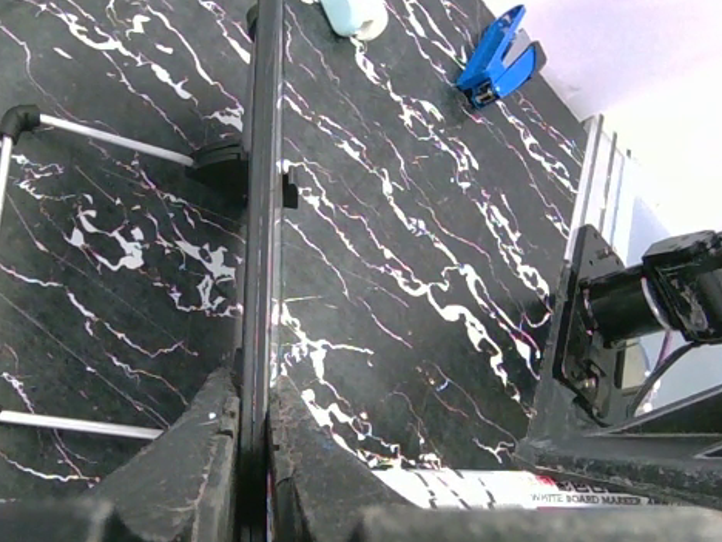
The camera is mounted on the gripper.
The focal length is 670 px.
Compute the depth of the spot at <685, 187> in camera coordinates. Answer in mm. A rough figure will do. Write numbers in words.
Eight hundred seventy-two millimetres
Compared with the spot at <637, 241>, is the spot at <577, 360> farther from the camera? Answer yes or no.
No
The spot at <605, 311> from the spot at <637, 241>, distance in mm? A rough figure will do. Write numbers in words.
Two hundred twelve millimetres
